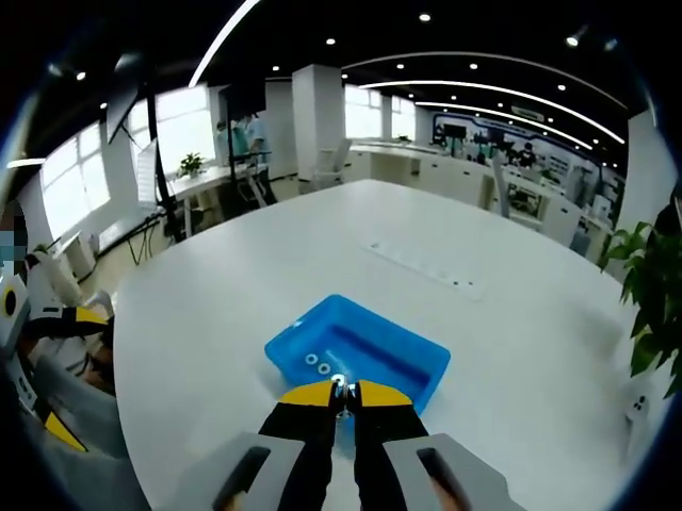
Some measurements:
Measured from the camera, the container at (x=362, y=350) is 28 centimeters away.
Measured from the camera, pixel (x=374, y=178) is 293 centimeters away.
Measured from the camera, pixel (x=253, y=192) is 206 centimeters away.
Measured from the camera, pixel (x=497, y=295) is 36 centimeters away.
Measured from the camera, pixel (x=348, y=116) is 424 centimeters away.
